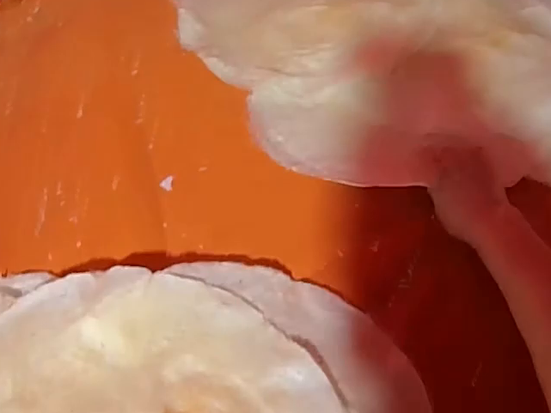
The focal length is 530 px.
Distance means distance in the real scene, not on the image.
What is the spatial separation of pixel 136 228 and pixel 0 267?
6.27 inches

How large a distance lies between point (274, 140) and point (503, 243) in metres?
0.290

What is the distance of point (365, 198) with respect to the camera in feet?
1.781

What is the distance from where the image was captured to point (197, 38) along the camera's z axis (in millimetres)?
677

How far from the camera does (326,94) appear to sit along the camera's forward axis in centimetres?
61.6

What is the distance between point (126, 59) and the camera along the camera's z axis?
2.173 feet

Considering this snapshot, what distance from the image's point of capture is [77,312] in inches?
17.66

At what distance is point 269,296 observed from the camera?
48.1cm

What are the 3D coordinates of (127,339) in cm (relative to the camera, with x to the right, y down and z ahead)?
(-12.9, 11.7, 44.3)

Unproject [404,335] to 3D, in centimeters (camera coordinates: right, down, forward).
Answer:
(12.0, 11.7, 46.7)

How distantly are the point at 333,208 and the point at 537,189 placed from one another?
23.0 centimetres

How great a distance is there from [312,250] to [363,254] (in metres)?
0.051

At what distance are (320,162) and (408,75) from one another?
16.8cm

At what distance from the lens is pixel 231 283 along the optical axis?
0.481m

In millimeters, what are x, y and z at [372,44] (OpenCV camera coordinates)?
(126, -208, 650)

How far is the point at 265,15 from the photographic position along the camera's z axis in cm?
69.5

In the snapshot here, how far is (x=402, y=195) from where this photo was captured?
1.767 feet
